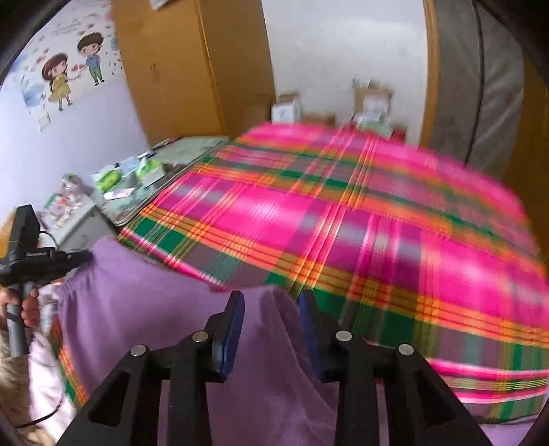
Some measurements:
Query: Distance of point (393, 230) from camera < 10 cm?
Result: No.
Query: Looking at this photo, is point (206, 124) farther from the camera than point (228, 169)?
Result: Yes.
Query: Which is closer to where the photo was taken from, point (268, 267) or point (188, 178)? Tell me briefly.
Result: Point (268, 267), I think.
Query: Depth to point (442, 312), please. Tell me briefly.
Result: Close to 15.3 cm.
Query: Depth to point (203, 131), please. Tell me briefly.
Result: 98.5 cm or so.
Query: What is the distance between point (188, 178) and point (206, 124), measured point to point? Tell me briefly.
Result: Looks like 75.5 cm.
